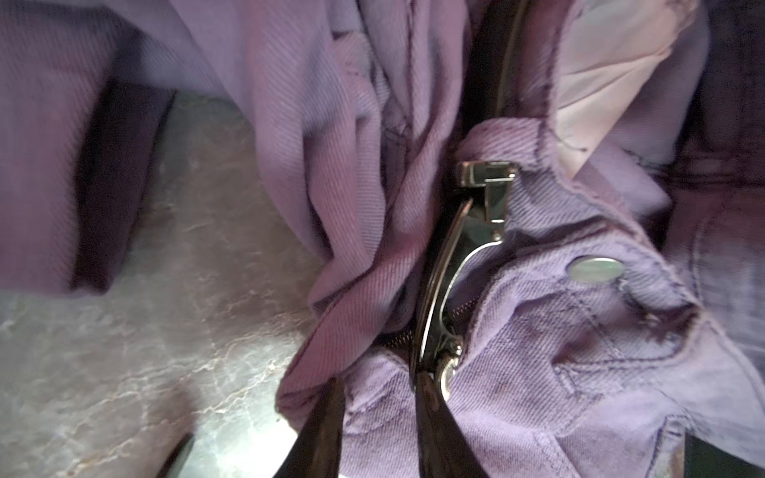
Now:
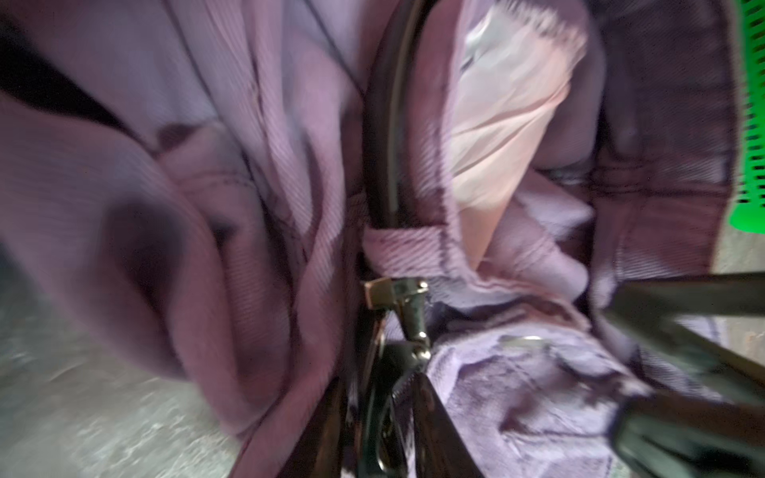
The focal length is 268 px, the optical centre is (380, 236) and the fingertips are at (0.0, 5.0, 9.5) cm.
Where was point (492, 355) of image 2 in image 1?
[555, 291]
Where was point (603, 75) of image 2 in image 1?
[704, 57]
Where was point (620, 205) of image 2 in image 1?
[704, 195]
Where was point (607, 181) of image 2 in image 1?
[691, 171]
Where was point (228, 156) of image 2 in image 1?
[365, 62]
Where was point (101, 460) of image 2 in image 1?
[209, 306]
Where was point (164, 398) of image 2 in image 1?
[262, 271]
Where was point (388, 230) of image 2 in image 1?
[493, 119]
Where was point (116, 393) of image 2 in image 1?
[229, 256]
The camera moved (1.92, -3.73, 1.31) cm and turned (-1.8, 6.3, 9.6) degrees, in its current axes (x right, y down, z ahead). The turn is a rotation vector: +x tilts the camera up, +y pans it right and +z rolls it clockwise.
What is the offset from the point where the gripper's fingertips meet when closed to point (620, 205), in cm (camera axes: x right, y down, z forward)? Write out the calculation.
Match in image 1: (704, 195)
Lens distortion: small
Without the rotation = (704, 195) rotated by (1.8, -6.3, -9.6) degrees = (632, 146)
Disparity in y = 146 - 205 = -59 px
Pixels from centre = 146 - 236 = -90 px
Depth = (focal length * move down - pixels from centre * move ahead) / disparity = (268 * (-3.73) - (-90) * 1.31) / (-59) = (-999.64 - (-117.9)) / (-59) = -881.74 / (-59) = 14.9 cm
Right of the camera = (x - centre x) * depth / focal length = (620 - 380) * 14.9 / 268 = 13.3 cm
Down from the camera = (y - centre y) * depth / focal length = (205 - 236) * 14.9 / 268 = -1.7 cm
Offset = (right, down, depth) - fingertips = (13.3, -1.7, 14.9) - (0.0, 5.0, 9.5) = (13.3, -6.7, 5.4) cm
If I closed now, would that point be between the fingertips? no
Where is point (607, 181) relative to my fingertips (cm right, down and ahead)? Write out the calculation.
Match in image 1: (691, 171)
Lens distortion: small
Without the rotation = (691, 171) rotated by (1.8, -6.3, -9.6) degrees = (618, 126)
Disparity in y = 126 - 181 = -55 px
Pixels from centre = 126 - 236 = -110 px
Depth = (focal length * move down - pixels from centre * move ahead) / disparity = (268 * (-3.73) - (-110) * 1.31) / (-55) = (-999.64 - (-144.1)) / (-55) = -855.54 / (-55) = 15.6 cm
Right of the camera ≈ 13.3 cm
Down from the camera ≈ -3.0 cm
Offset = (right, down, depth) - fingertips = (13.3, -3.0, 15.6) - (0.0, 5.0, 9.5) = (13.3, -8.0, 6.1) cm
If I closed now, would that point be between the fingertips? no
